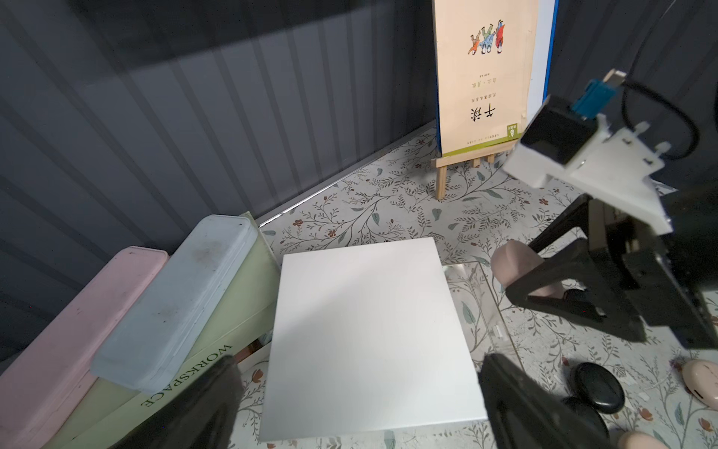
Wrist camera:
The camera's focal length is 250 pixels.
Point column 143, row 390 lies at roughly 9 in from the camera.
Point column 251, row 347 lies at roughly 13 in from the camera.
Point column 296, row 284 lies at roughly 10 in from the camera.
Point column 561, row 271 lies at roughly 7 in from the camera.
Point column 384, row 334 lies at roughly 9 in from the camera.
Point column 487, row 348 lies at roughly 13 in from the camera.
